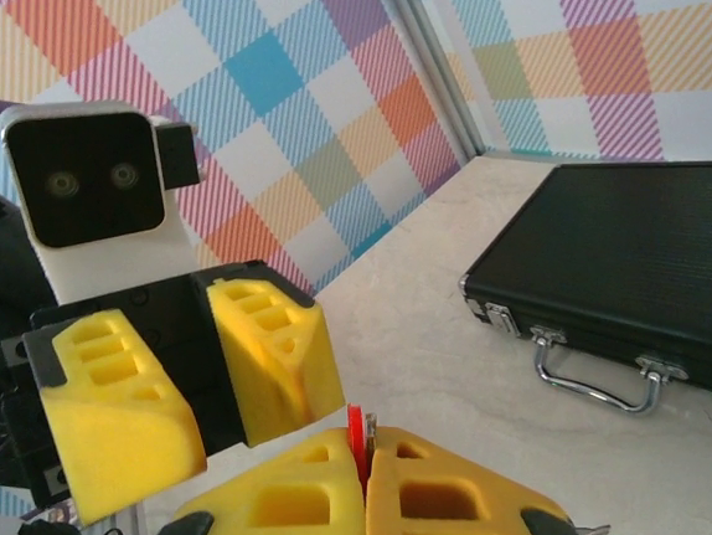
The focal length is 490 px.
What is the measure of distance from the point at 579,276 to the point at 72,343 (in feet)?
1.286

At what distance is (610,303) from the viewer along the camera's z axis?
37.7 centimetres

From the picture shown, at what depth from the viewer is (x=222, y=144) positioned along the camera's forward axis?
0.695m

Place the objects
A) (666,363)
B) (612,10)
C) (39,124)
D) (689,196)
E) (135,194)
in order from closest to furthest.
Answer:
(39,124) < (135,194) < (666,363) < (689,196) < (612,10)

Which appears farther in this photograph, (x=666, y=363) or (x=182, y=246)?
(x=666, y=363)

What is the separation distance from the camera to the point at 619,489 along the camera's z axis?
0.335 meters

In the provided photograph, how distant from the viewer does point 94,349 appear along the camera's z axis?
12.7 centimetres

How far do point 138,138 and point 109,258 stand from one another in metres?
0.042

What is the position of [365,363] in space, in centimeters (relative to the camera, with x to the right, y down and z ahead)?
(1.1, 11.3, 57.6)

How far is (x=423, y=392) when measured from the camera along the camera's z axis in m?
0.494

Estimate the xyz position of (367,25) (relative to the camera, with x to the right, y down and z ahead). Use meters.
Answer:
(0.018, -0.371, 0.750)

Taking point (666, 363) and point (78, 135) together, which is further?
point (666, 363)

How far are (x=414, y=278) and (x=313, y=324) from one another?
525 millimetres

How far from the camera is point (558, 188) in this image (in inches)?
20.59

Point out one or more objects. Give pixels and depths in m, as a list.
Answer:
- metal handle (598, 379): 0.405 m

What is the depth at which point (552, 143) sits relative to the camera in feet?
2.393

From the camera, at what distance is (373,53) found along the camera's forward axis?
0.768 metres

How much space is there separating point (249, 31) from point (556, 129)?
455mm
